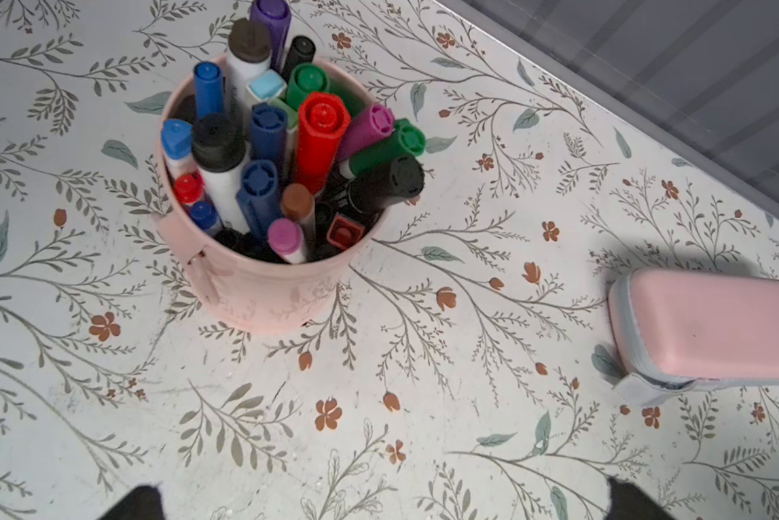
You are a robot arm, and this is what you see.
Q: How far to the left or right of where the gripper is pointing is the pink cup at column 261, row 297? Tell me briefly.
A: 0.051 metres left.
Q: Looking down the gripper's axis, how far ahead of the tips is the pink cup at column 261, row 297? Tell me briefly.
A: Close to 0.103 metres.
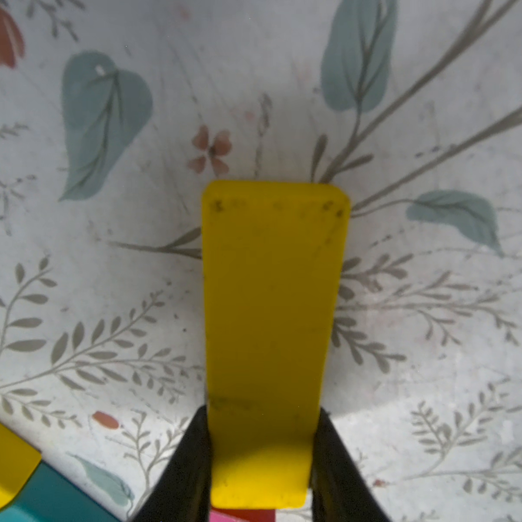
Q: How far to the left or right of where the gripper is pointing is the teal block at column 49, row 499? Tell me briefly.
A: 0.078 metres left.
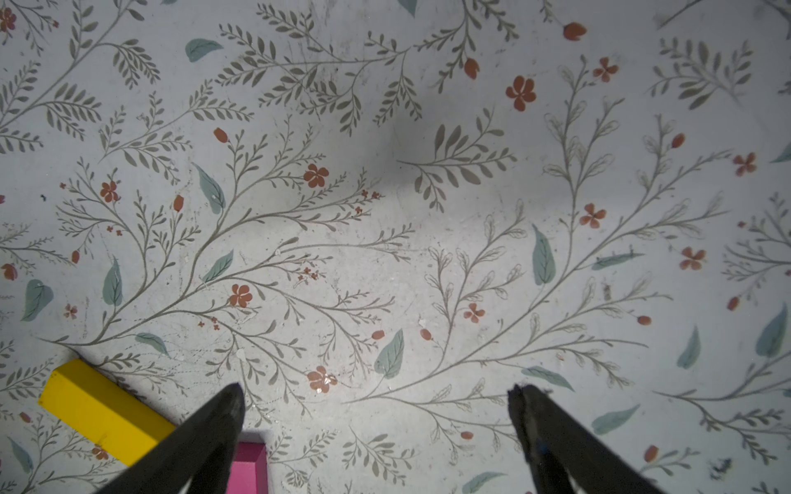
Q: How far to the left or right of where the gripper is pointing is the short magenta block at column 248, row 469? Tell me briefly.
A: 0.090 metres left.
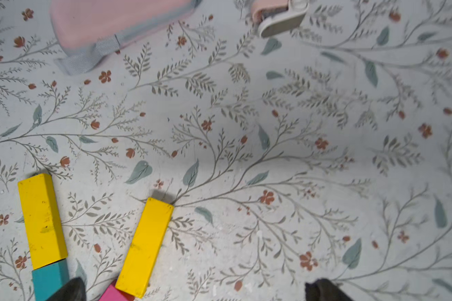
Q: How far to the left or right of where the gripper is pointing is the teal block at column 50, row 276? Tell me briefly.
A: 0.158 metres left.
